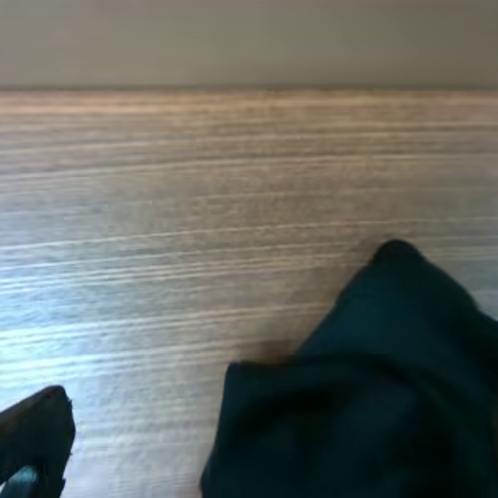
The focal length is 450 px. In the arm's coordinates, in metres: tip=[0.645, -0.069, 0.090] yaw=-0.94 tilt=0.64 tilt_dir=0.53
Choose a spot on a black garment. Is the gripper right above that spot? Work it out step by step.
Black garment: at (354, 422)
Where the gripper would land: (264, 371)
Gap right in the picture ~ 0.037 m
Gap up in the picture ~ -0.019 m
Picture right, in the arm's axes = (cos(yaw), sin(yaw)) = (cos(-0.94), sin(-0.94)) = (0.590, -0.808)
Picture up, in the arm's axes = (-sin(yaw), cos(yaw)) = (0.808, 0.590)
Move = gap right * picture right + gap up * picture up = 0.037 * (0.590, -0.808) + (-0.019) * (0.808, 0.590) = (0.006, -0.041) m
New position = tip + move = (0.645, -0.069) + (0.006, -0.041) = (0.651, -0.110) m
Length of the move = sqrt(0.006**2 + (-0.041)**2) = 0.041 m
Lined up (within 0.02 m)? 0.041 >= 0.02, so no
